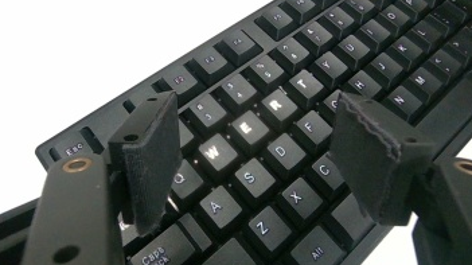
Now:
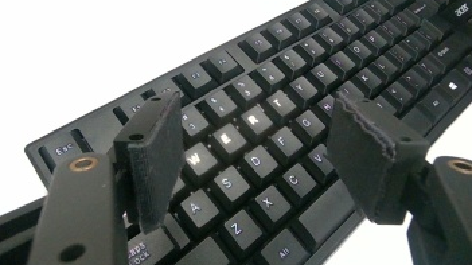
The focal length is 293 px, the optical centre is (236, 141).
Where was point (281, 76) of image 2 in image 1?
[305, 53]
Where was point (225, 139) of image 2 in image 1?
[245, 128]
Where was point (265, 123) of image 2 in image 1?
[289, 107]
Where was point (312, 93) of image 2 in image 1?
[341, 70]
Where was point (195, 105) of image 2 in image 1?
[210, 93]
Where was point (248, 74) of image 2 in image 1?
[267, 54]
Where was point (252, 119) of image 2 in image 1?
[274, 104]
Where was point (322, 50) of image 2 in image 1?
[350, 20]
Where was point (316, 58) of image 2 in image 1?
[344, 29]
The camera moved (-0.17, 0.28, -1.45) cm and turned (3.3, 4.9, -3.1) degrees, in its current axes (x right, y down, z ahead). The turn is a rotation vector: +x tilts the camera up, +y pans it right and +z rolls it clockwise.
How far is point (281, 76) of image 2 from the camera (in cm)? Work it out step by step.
Match in image 1: (305, 53)
Lens distortion: small
With the camera's turn undone = (305, 53) rotated by (-3.3, -4.9, 3.1) degrees = (282, 75)
Disparity in x = 282 - 281 = 1 px, too small to triangulate
Depth: about 17.1 cm
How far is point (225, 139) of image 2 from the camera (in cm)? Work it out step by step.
Match in image 1: (245, 128)
Lens distortion: small
With the camera's turn undone = (245, 128) rotated by (-3.3, -4.9, 3.1) degrees = (220, 145)
Disparity in y = 145 - 139 = 6 px, too small to triangulate
Depth: about 14.7 cm
